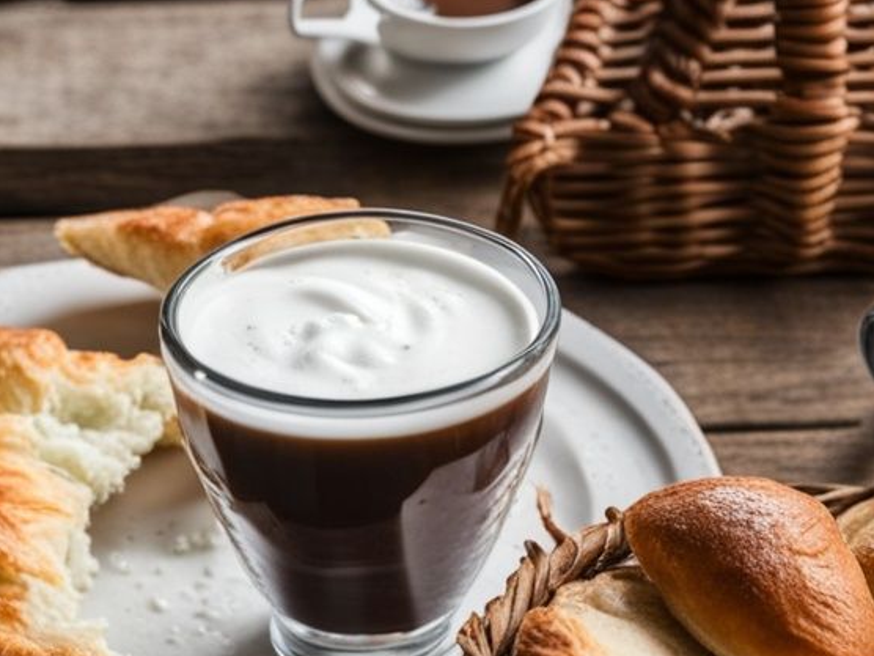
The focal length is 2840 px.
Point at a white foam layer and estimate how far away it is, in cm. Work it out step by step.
Location: (357, 332)
Opposite edges: (181, 339), (538, 329)
Size in pixels = √((538 - 181)² + (339 - 329)²) = 357 px
True size ≈ 8.0 cm
Distance from the camera = focal length × true size / size in pixels = 2840 × 8.0 / 357 = 63.6 cm
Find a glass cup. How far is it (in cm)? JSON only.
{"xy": [360, 461], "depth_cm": 60.4}
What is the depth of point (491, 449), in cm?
62.0
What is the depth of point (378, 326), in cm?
62.9
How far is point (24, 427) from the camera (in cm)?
69.6
